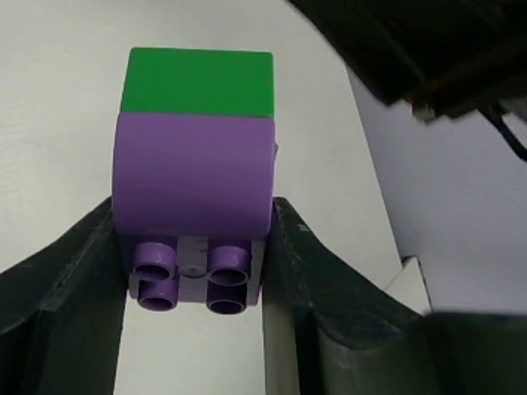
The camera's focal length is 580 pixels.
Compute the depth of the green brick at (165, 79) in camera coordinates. About 121 millimetres.
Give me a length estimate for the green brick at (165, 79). About 30 millimetres.
